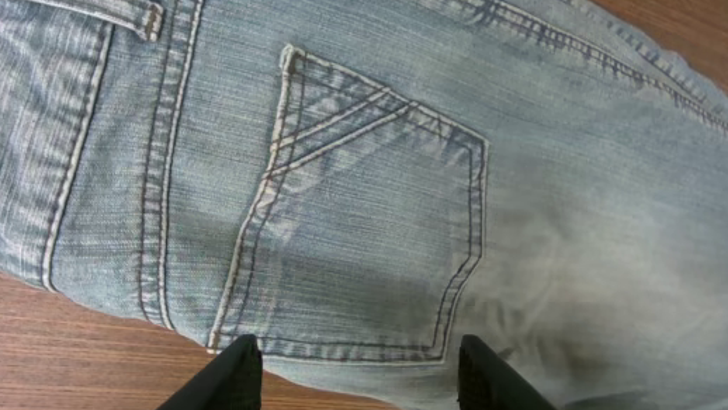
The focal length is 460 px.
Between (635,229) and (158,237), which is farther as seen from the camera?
(635,229)

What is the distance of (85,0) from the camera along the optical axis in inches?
6.96

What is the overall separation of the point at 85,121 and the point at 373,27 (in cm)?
12.9

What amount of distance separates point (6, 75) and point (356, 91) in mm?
142

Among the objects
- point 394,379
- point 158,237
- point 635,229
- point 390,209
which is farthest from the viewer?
point 635,229

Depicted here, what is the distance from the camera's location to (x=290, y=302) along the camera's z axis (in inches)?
8.71

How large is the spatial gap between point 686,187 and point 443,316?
16.6cm

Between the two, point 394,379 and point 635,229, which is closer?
point 394,379

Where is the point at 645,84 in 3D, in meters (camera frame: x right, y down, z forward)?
(0.152, -0.065, 0.243)

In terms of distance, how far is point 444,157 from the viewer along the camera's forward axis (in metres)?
0.227

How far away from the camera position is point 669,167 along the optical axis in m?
0.262

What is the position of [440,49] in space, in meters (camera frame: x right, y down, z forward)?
(0.036, -0.074, 0.214)

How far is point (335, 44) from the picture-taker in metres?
0.204

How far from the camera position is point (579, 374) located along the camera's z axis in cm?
28.5

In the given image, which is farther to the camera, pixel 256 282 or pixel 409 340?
pixel 409 340

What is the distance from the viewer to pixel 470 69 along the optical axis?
220 millimetres

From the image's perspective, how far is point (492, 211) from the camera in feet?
0.791

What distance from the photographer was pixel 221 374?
7.5 cm

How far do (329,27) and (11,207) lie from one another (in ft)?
0.507

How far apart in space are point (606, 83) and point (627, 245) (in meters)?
0.098

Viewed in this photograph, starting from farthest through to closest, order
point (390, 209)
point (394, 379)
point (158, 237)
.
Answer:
point (394, 379)
point (390, 209)
point (158, 237)

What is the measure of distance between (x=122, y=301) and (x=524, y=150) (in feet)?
0.686

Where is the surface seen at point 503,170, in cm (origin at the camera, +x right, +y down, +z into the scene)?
(7.3, -1.8, 23.8)
